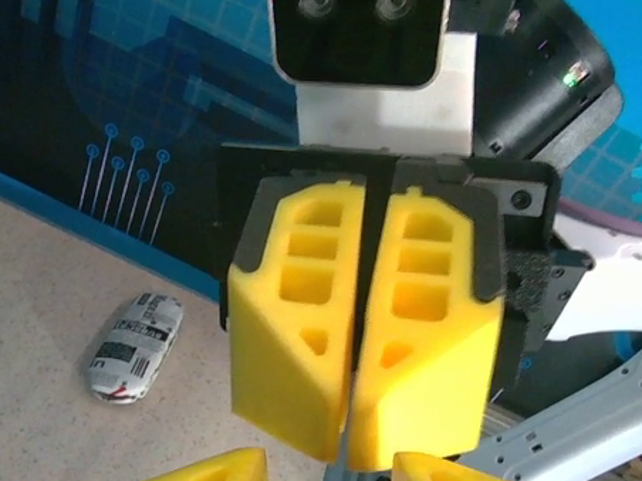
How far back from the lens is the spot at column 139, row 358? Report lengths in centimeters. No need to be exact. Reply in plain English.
55 cm from the camera.
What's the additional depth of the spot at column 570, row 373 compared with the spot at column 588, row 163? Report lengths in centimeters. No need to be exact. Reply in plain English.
Roughly 12 cm.
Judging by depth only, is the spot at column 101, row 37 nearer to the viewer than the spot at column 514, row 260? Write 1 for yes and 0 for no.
0
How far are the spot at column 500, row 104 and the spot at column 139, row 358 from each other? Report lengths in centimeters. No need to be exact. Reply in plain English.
roughly 45 cm
